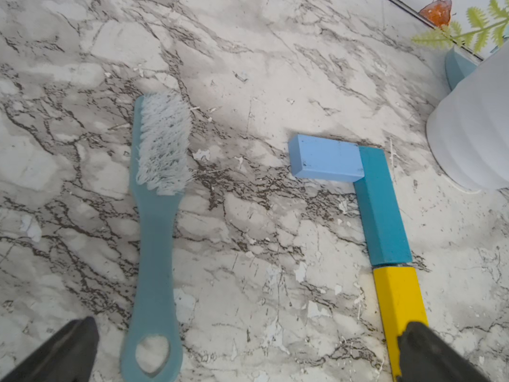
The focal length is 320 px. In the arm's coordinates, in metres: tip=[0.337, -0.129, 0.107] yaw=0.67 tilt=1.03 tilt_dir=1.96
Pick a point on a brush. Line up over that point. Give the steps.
Brush: pixel (155, 247)
Going straight down, the gripper lands at: (167, 336)
Gap right in the picture ≈ -0.013 m
Gap up in the picture ≈ 0.043 m
Picture right, in the arm's axes = (cos(yaw), sin(yaw)) = (cos(0.67), sin(0.67)) = (0.784, 0.621)
Picture up, in the arm's axes = (-sin(yaw), cos(yaw)) = (-0.621, 0.784)
Move = gap right * picture right + gap up * picture up = -0.013 * (0.784, 0.621) + 0.043 * (-0.621, 0.784) = (-0.037, 0.026) m
Target = tip + move = (0.337, -0.129) + (-0.037, 0.026) = (0.300, -0.103) m
Distance to move = sqrt((-0.037)^2 + 0.026^2) = 0.045 m
Lined up before moving (within 0.02 m)? 0.045 >= 0.02, so no
